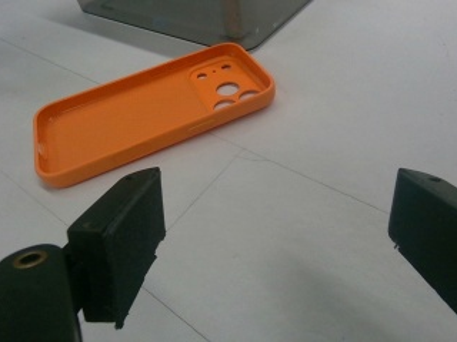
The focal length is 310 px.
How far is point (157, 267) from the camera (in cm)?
14.2
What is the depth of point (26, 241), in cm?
15.7
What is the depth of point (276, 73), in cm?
23.3
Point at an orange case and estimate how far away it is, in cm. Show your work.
Location: (109, 124)
Edges: (34, 155), (258, 65)
Size in pixels = sqrt((258 - 34)**2 + (155 - 65)**2) = 241 px
Real size ~ 15.5 cm
Depth = focal length * real size / size in pixels = 310 * 15.5 / 241 = 19.9 cm
